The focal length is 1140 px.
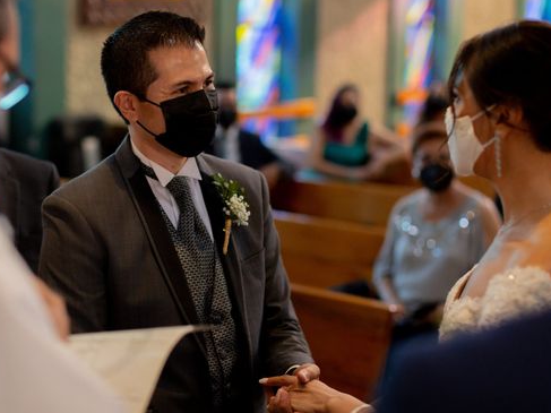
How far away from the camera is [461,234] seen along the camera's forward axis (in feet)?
18.2

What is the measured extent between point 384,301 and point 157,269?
3223mm

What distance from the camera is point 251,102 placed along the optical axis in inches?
423

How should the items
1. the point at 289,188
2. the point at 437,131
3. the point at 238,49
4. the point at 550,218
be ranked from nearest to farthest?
the point at 550,218 → the point at 437,131 → the point at 289,188 → the point at 238,49

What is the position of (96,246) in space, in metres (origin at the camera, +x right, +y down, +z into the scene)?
(-0.41, 0.09, 2.60)

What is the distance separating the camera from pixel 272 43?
10823mm

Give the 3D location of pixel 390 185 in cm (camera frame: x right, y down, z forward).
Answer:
(94, -18, 933)

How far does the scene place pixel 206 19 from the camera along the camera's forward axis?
927cm

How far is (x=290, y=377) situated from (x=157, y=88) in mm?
766

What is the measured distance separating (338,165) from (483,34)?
22.6 feet

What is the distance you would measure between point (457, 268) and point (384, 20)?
650cm

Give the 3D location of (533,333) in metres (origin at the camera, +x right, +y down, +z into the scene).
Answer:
(0.24, 0.12, 1.06)

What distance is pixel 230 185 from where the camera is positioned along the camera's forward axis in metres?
2.81

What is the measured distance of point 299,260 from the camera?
19.4 feet

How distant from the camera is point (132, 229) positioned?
2.64 m

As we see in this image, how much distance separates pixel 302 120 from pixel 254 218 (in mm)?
8037

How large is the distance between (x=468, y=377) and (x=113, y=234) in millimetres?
1674

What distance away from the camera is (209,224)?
2.79 meters

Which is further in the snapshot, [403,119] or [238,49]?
[403,119]

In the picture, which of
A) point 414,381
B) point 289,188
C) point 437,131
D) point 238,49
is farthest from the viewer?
point 238,49

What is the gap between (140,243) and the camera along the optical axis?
8.64ft

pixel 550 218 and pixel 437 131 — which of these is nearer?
pixel 550 218
